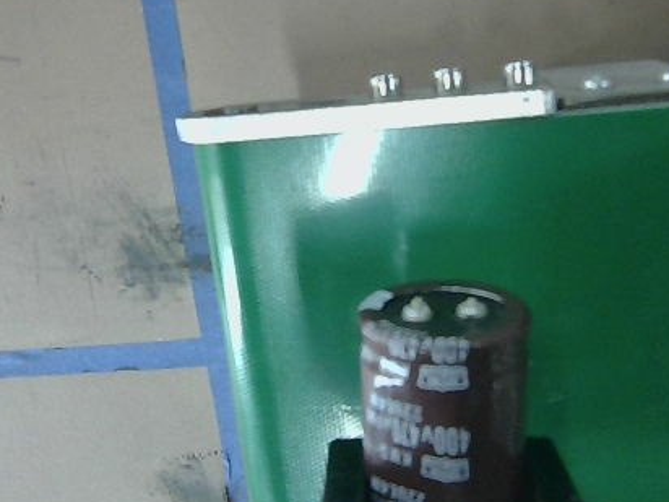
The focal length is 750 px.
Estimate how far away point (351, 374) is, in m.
0.176
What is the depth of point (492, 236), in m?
0.164
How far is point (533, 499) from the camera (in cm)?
13.7
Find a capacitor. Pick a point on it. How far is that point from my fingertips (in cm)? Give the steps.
Where the fingertips would meet: at (439, 485), depth ≈ 16.0 cm
Capacitor: at (444, 358), depth ≈ 11.9 cm
Ahead = object depth − fingertip depth = 11.9 − 16.0 = -4.1 cm
Right of the fingertips ≈ -0.2 cm
Down from the fingertips ≈ -3.5 cm
Straight-line distance = √(ahead² + right² + down²) = √((-4.1)² + (-0.2)² + (-3.5)²) = 5.4 cm
